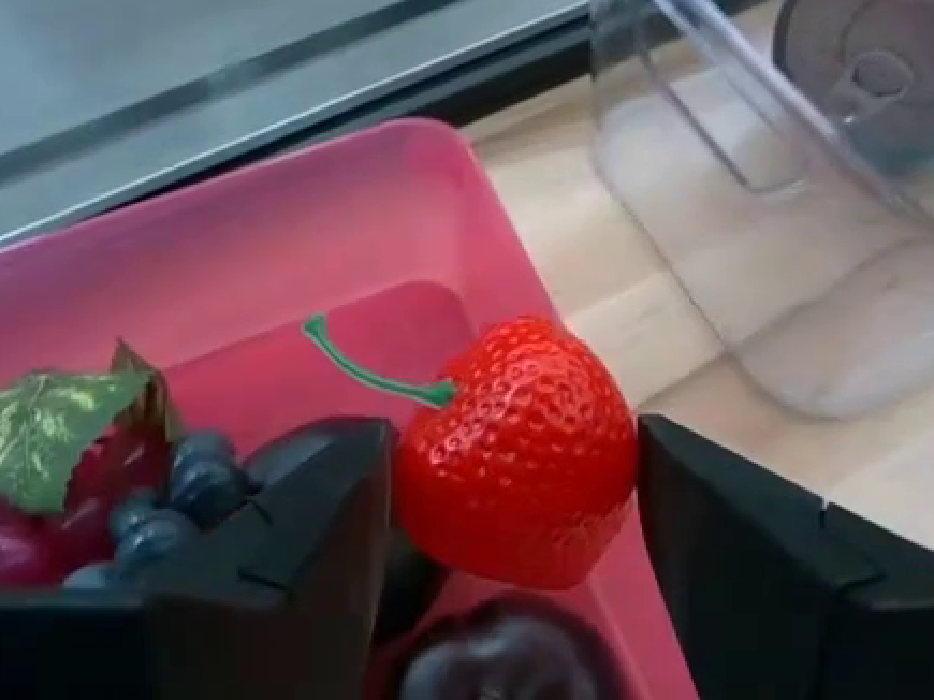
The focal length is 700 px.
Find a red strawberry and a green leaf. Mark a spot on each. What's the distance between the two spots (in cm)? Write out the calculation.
Red strawberry: pixel (518, 449), depth ≈ 9.3 cm
Green leaf: pixel (35, 428), depth ≈ 17.1 cm
Difference in the image plane ≈ 11.3 cm
Depth difference = 17.1 − 9.3 = 7.8 cm
Total distance = √(difference in the image plane² + depth difference²) = √(11.3² + 7.8²) = 13.7 cm
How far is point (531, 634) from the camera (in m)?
0.15
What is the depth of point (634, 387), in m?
0.23
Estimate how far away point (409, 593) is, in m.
0.16
